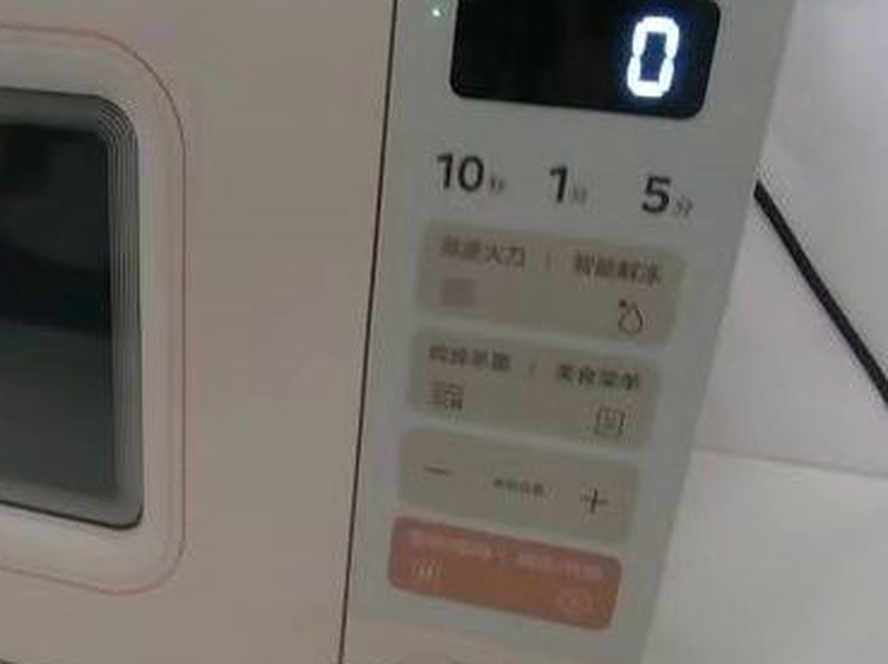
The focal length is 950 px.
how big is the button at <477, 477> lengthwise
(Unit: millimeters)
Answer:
Approximately 58 millimeters.
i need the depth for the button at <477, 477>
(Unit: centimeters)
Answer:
About 24.0 centimeters from the camera.
